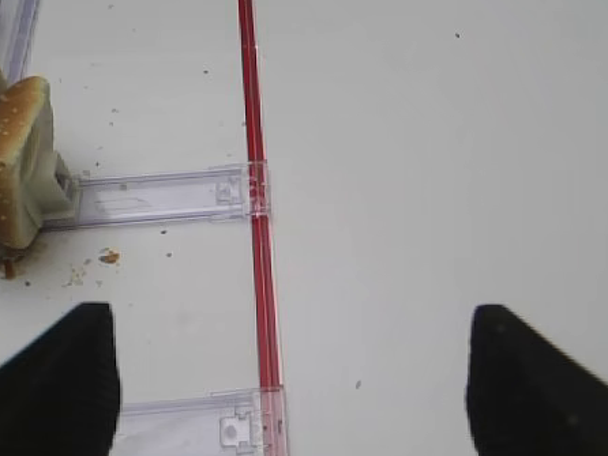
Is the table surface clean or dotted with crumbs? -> dotted with crumbs
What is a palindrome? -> A palindrome is a word or phrase that reads the same forwards and backwards.
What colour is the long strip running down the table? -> red
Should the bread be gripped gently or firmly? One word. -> Gently
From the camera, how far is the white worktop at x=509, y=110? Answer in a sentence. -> It's 15.4 inches away.
